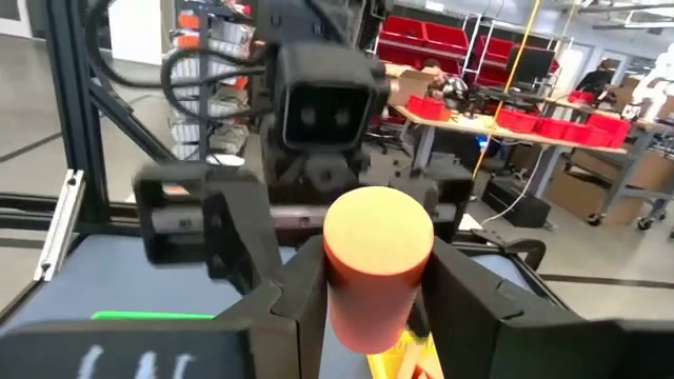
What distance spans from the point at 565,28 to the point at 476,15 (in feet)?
3.90

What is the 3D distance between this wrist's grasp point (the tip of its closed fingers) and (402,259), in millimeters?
27

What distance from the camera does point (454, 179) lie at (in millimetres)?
205

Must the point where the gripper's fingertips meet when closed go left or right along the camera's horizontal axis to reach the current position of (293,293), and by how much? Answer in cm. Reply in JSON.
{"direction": "left", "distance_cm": 1.9}

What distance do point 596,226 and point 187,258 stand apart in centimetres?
378.9

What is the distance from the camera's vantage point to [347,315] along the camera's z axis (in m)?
0.10

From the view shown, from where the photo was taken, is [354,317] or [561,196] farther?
[561,196]

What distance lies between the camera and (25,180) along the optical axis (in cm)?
218.1

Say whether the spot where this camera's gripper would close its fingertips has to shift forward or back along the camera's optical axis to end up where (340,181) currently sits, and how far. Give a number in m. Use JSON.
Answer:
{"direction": "forward", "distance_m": 0.086}

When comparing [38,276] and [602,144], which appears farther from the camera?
[602,144]

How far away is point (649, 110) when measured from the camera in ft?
8.77

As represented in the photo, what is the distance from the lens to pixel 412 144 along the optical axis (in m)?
3.37

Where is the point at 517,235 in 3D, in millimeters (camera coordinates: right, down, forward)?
(1420, 341, 2680)

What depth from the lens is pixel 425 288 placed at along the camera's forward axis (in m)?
0.09

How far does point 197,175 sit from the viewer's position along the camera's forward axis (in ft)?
0.57

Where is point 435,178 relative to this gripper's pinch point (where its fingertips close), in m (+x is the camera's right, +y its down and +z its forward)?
(0.047, -0.026, 0.090)

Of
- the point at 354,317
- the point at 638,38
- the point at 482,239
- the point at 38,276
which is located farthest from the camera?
the point at 638,38

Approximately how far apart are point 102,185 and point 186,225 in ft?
1.38

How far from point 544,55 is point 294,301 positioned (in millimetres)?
4460

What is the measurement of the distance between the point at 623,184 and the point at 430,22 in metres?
2.68

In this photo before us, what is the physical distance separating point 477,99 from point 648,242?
1944mm

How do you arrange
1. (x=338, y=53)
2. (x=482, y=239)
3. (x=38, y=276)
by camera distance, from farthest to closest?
(x=482, y=239) > (x=38, y=276) > (x=338, y=53)

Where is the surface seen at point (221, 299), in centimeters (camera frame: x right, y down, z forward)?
(-15.0, 13.9, 44.2)

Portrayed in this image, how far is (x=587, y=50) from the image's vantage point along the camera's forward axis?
167.71 inches

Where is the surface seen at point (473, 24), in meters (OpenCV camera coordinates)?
(1.673, -2.062, 4.177)

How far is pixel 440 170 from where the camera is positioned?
0.21 metres

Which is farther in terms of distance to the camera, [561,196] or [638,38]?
[638,38]
